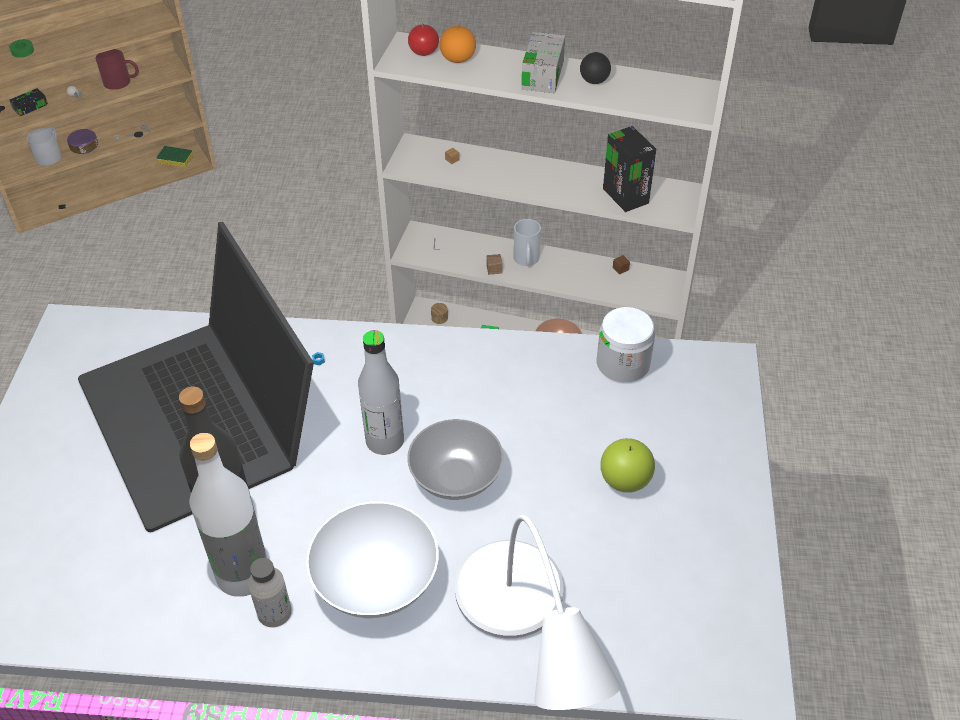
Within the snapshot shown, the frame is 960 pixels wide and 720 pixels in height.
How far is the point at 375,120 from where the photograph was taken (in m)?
2.577

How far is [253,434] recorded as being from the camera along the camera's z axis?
1742 millimetres

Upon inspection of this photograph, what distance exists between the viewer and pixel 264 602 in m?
1.486

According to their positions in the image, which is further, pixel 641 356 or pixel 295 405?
pixel 641 356

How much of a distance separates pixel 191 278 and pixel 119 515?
172.5 cm

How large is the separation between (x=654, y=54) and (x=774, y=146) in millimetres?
633

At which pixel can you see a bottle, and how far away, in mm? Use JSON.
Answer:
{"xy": [380, 398], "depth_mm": 1631}

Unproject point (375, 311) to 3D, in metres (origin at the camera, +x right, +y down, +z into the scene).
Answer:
(-0.296, -0.137, 3.197)

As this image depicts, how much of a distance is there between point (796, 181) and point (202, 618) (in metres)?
2.615

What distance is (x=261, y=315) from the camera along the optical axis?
168.7 cm

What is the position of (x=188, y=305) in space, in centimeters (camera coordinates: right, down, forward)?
(-83.1, -15.5, 321.7)

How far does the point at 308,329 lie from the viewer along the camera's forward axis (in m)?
1.908

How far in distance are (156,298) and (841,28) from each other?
2.571m

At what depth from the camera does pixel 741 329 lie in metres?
3.141

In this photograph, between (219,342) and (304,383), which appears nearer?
(304,383)

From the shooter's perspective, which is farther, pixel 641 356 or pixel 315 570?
pixel 641 356

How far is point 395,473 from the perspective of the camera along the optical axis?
1.707 m

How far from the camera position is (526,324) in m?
3.139

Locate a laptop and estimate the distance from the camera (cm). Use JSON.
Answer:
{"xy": [233, 380], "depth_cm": 181.7}
